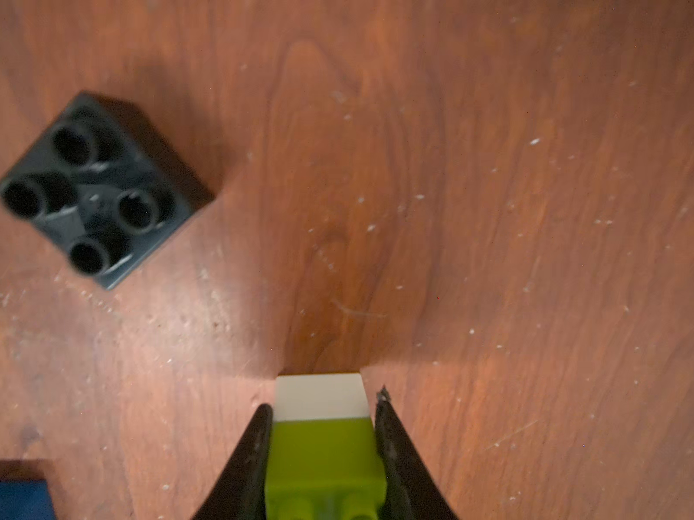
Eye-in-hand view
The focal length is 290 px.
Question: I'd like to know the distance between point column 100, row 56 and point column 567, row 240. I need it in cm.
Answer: Best guess: 14.6 cm.

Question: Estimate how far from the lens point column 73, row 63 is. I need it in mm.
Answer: Its depth is about 69 mm.

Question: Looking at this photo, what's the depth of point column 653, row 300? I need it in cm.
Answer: Roughly 11.6 cm from the viewpoint.

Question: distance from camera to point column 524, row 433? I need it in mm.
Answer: Close to 130 mm.

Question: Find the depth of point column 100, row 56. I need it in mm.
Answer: Looks like 69 mm.

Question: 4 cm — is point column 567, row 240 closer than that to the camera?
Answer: no

